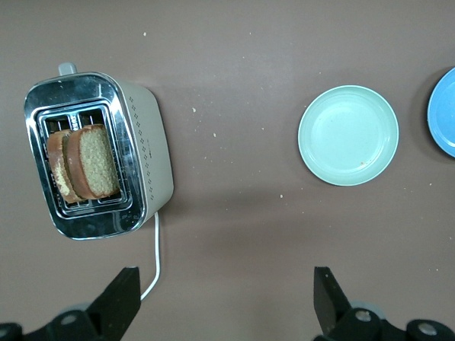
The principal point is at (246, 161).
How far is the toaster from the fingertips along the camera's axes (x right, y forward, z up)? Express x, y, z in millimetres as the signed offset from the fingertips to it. (-240, 260, 150)
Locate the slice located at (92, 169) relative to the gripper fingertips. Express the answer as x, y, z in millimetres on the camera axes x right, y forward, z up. (-205, 247, 51)
